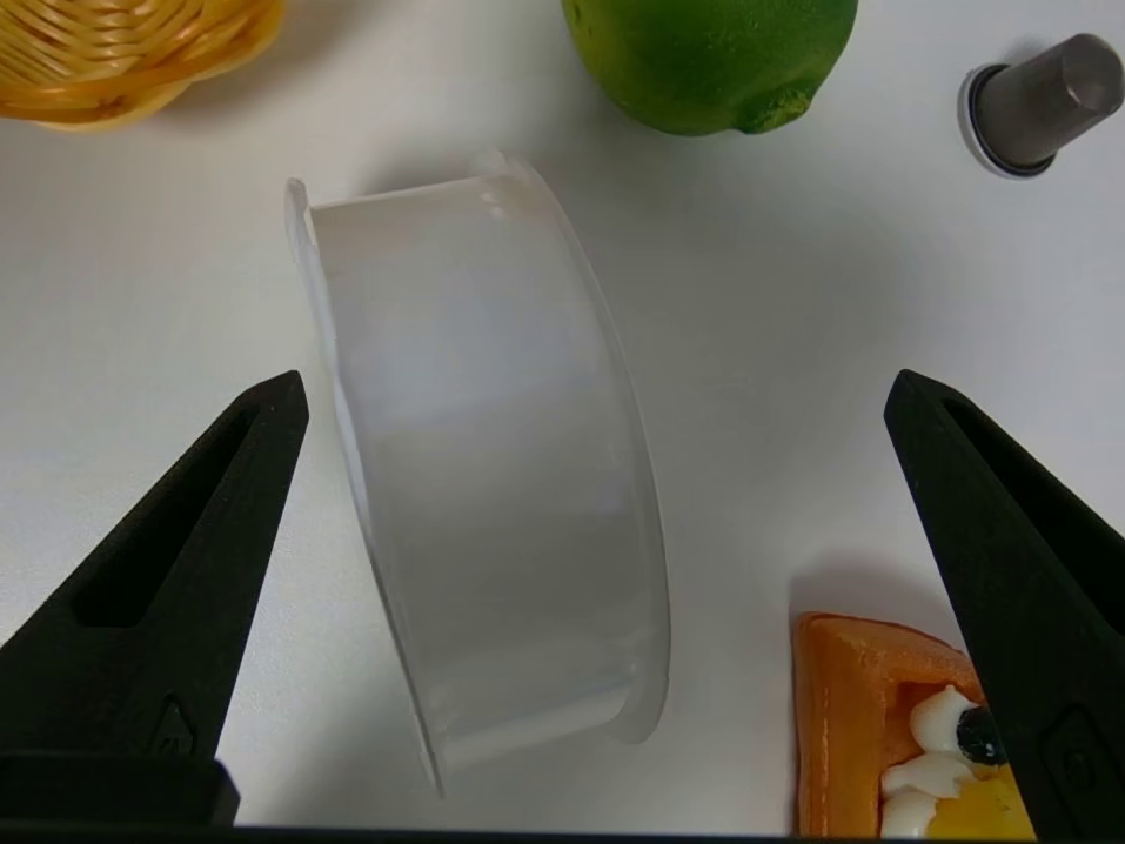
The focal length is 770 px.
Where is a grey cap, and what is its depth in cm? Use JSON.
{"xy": [1044, 99], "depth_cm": 20.8}
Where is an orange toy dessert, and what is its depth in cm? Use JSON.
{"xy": [863, 717], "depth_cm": 18.4}
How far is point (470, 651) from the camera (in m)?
0.096
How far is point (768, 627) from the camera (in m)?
0.213
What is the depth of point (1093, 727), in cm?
7.1
